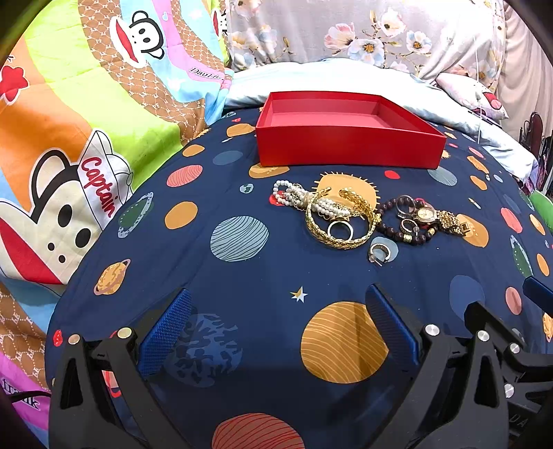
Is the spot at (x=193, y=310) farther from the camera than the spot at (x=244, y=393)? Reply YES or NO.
YES
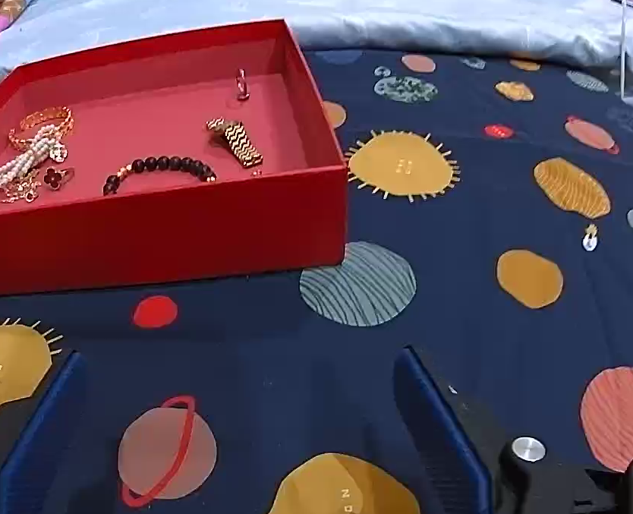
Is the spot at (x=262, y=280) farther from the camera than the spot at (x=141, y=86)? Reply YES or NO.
NO
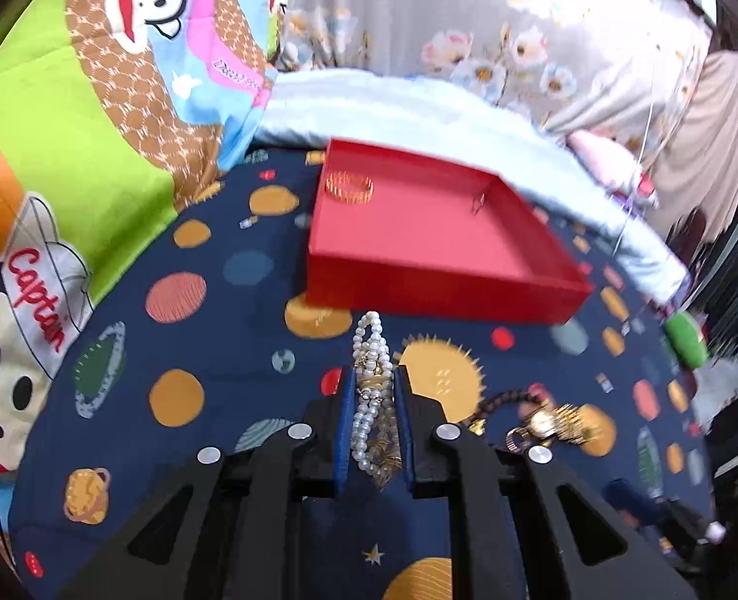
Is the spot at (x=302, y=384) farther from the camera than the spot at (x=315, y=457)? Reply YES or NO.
YES
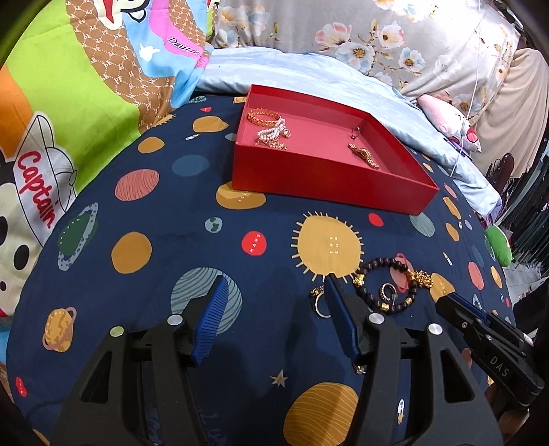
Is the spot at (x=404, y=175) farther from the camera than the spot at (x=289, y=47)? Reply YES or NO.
NO
